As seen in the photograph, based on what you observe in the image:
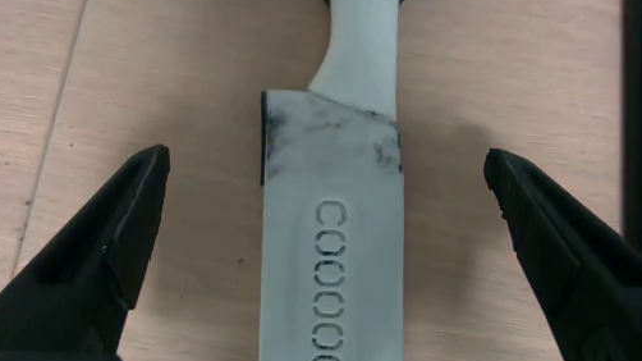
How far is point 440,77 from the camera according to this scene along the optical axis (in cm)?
14.4

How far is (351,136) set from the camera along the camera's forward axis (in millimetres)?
120

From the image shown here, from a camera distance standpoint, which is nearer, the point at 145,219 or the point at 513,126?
the point at 145,219

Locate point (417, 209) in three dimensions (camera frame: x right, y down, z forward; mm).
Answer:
(32, 10, 141)

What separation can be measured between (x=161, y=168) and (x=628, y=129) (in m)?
0.155

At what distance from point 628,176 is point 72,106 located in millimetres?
188

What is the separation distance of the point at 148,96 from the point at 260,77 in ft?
0.122

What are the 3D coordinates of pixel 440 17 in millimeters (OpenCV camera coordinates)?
(41, -56, 144)

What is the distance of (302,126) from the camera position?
4.69 inches

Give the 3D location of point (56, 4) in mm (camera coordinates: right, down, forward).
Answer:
(-87, -58, 131)

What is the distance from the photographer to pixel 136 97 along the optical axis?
0.437ft

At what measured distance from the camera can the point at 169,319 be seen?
13.0 cm

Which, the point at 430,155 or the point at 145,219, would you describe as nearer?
the point at 145,219

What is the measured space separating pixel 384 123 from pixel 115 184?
0.243 ft

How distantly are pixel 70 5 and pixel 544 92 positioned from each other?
0.162 meters

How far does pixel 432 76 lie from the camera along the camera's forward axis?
0.144 meters

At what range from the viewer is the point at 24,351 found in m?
0.061

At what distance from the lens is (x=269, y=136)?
0.118 metres

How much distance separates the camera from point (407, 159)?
0.463ft
